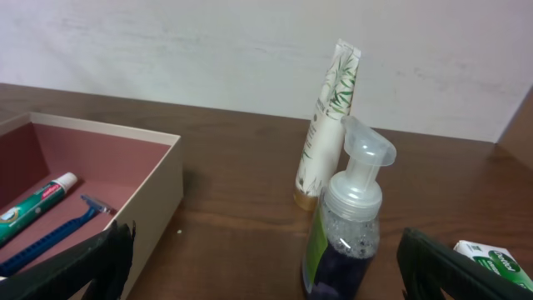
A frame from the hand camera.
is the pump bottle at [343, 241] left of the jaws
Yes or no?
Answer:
No.
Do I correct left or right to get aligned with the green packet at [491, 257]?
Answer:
Right.
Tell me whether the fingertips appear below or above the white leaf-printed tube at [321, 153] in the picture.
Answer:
Below.
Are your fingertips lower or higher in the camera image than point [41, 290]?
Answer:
Higher.
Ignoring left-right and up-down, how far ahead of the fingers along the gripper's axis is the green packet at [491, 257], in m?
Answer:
0.140 m.
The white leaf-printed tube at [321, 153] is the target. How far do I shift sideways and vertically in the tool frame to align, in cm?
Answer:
6.5 cm to the right; 6.4 cm down.
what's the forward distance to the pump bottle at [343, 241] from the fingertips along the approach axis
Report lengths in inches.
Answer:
3.0 in.
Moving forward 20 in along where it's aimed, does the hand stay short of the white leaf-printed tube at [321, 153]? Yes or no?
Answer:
No.
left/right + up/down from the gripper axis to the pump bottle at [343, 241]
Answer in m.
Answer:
0.056 m to the right; 0.068 m down.
